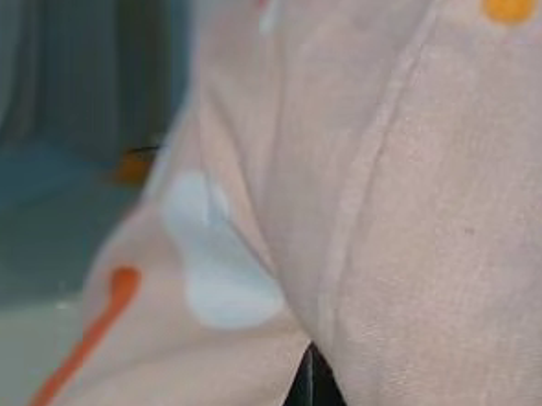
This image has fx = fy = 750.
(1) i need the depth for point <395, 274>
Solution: 2.7 inches
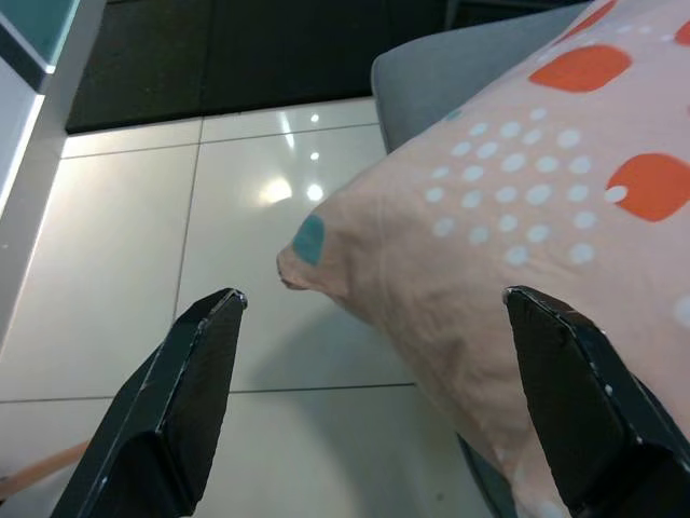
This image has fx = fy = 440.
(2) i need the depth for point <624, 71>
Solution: 12.5 inches
